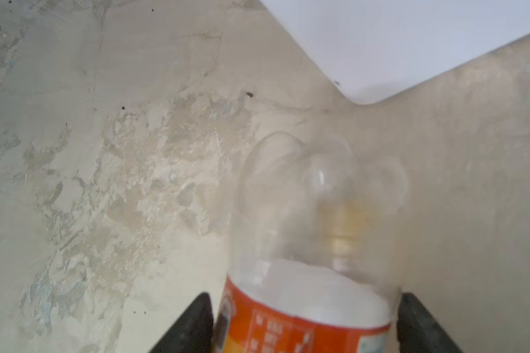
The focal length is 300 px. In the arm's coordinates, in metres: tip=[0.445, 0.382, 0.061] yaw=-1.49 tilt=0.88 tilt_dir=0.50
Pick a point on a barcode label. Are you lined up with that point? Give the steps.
Barcode label: at (370, 347)
Where the gripper would land if it went straight down: (302, 318)
Offset right in the picture ≈ 0.024 m
Offset up in the picture ≈ -0.002 m
Picture right, in the arm's axes = (cos(yaw), sin(yaw)) = (cos(-1.49), sin(-1.49)) = (0.081, -0.997)
Picture up, in the arm's axes = (-sin(yaw), cos(yaw)) = (0.997, 0.081)
Move = offset right · picture right + offset up · picture up = 0.024 · (0.081, -0.997) + (-0.002) · (0.997, 0.081) = (0.000, -0.024) m
Target = tip + move = (0.445, 0.382) + (0.000, -0.024) = (0.445, 0.358) m
Distance to move = √(0.000² + (-0.024)²) = 0.024 m
Lined up (within 0.02 m)? 0.024 ≥ 0.02, so no
